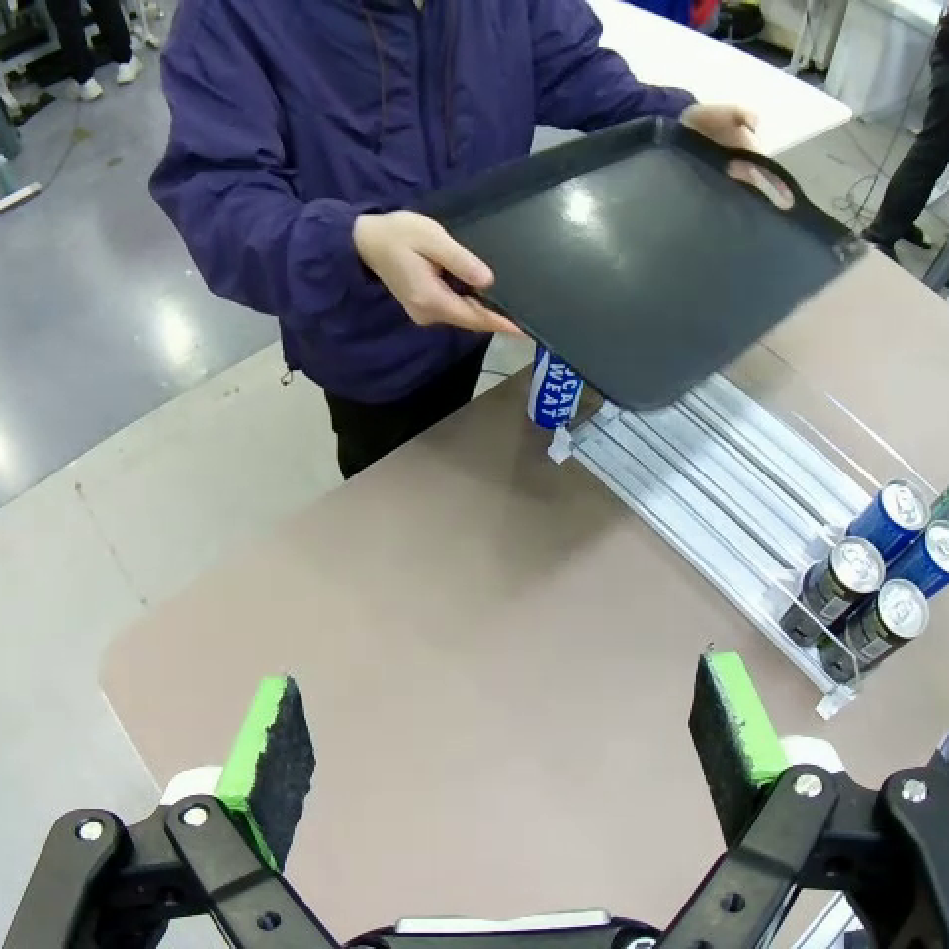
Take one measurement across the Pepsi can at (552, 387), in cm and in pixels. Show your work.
True span ≈ 4.6 cm
Edge pixels: (533, 385), (579, 391)
Span in pixels = √((579 - 533)² + (391 - 385)²) = 46 px
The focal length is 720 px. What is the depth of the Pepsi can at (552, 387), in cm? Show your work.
Distance from the camera = focal length · true span / span in pixels = 720 · 4.6 / 46 = 72.0 cm
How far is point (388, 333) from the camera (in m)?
0.83
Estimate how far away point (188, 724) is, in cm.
56.1
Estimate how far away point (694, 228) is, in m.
0.64
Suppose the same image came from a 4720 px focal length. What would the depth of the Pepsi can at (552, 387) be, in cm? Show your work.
Distance from the camera = focal length · true span / span in pixels = 4720 · 4.6 / 46 = 472.0 cm
